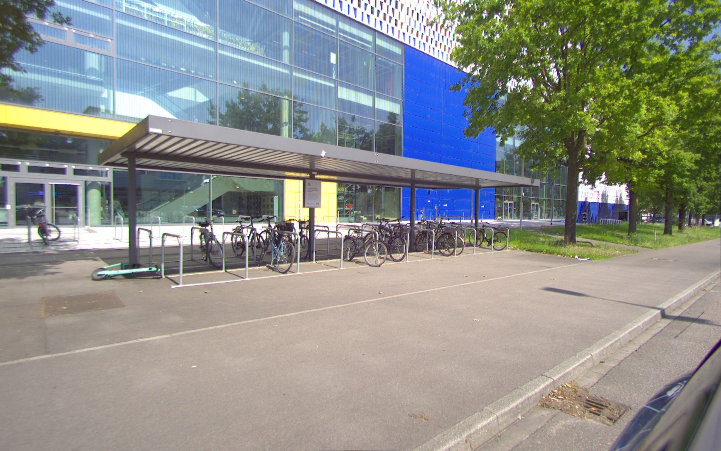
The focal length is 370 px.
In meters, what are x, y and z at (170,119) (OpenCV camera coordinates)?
(-2.69, -1.42, 5.42)

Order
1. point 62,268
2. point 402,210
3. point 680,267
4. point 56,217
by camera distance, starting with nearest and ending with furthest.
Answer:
point 62,268
point 680,267
point 56,217
point 402,210

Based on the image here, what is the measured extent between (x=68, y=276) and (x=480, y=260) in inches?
394

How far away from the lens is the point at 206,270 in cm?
816

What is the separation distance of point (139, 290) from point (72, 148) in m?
16.5

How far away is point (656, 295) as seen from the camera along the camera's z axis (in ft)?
23.3

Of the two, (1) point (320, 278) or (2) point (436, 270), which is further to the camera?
(2) point (436, 270)

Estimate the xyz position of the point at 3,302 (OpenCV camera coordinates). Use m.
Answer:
(-4.81, 1.07, 5.09)

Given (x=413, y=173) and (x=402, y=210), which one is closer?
(x=413, y=173)

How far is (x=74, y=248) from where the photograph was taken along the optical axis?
11237 mm

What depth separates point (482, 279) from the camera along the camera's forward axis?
809cm

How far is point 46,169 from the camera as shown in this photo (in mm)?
17549

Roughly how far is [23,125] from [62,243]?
25.8ft

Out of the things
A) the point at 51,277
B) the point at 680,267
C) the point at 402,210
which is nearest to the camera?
the point at 51,277

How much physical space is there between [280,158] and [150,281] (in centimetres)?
344

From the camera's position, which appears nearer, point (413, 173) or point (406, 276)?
point (406, 276)

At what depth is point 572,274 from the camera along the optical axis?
30.6 ft

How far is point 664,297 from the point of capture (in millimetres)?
6930

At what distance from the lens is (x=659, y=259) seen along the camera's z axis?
1340 centimetres

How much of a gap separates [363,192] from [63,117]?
3281cm

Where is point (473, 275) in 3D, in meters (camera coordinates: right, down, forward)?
(2.71, 1.20, 8.55)

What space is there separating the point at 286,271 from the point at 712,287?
9.99m

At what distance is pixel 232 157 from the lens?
26.3 ft
